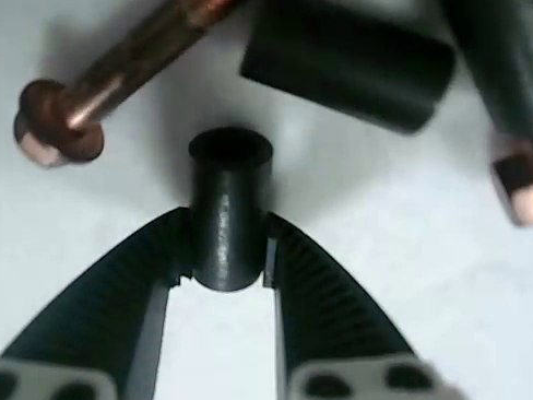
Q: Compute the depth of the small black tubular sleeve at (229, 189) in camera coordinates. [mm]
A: 103 millimetres
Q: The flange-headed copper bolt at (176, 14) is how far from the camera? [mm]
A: 89 millimetres
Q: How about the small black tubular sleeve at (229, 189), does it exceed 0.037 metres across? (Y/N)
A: N
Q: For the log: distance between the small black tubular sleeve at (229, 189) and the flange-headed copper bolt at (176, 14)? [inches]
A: 1.4 inches
